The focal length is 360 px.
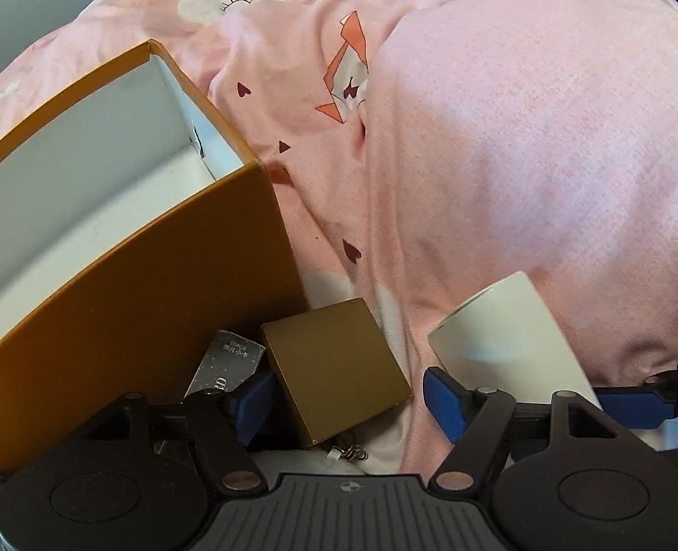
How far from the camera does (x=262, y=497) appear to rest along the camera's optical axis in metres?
0.055

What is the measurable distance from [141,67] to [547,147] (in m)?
0.283

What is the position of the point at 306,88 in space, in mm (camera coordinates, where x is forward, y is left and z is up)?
(239, 24, 136)

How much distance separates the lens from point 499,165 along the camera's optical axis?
12.5cm

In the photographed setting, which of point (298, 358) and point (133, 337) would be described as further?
point (298, 358)

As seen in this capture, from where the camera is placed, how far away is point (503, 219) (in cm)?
12.9

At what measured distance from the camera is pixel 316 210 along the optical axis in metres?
0.204

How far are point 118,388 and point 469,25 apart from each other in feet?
0.799

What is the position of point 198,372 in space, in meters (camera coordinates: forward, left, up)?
(0.136, 0.057, -0.039)

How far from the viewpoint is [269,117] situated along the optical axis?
0.830 feet

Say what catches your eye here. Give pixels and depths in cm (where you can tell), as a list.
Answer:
- small gold box (333,367): 16.0 cm
- small metal keyring (348,451)
- orange box (129,304): 11.7 cm
- silver-grey card box (226,367): 13.9 cm

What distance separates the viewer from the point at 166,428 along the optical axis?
85 mm

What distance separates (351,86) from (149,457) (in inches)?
10.15

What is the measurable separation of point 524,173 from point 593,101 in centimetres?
4.2

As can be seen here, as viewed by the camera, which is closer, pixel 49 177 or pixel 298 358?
pixel 298 358

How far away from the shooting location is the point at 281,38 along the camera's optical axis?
25.9 centimetres

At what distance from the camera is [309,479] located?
0.060 metres
